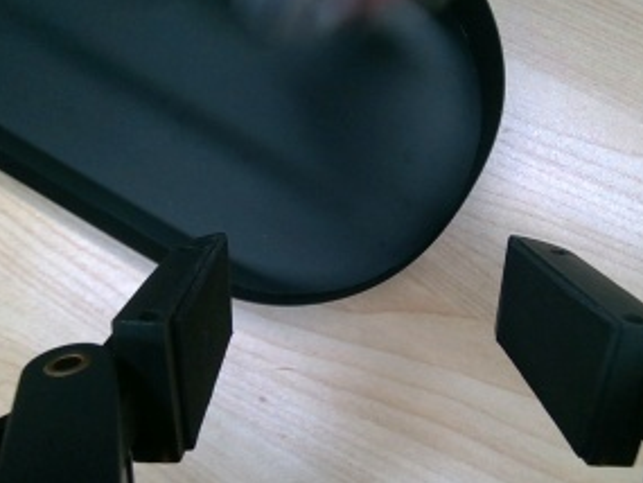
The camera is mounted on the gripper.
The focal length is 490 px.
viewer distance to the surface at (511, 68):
196mm
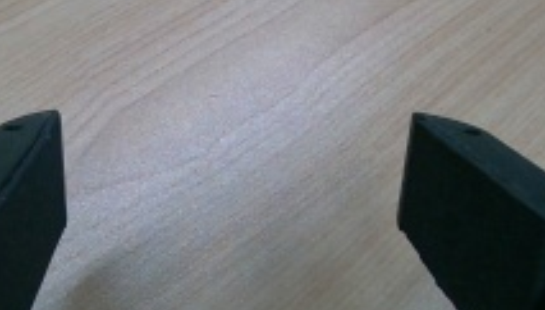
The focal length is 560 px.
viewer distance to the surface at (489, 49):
164mm
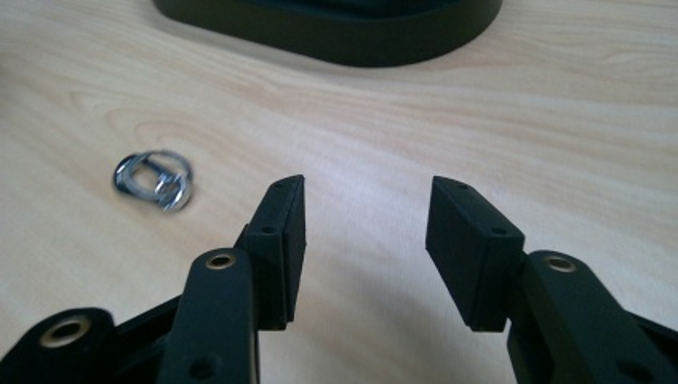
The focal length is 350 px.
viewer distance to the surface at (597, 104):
166mm
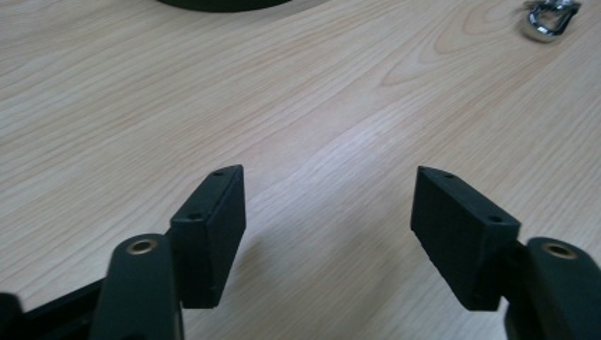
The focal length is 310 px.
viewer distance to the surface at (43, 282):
105mm
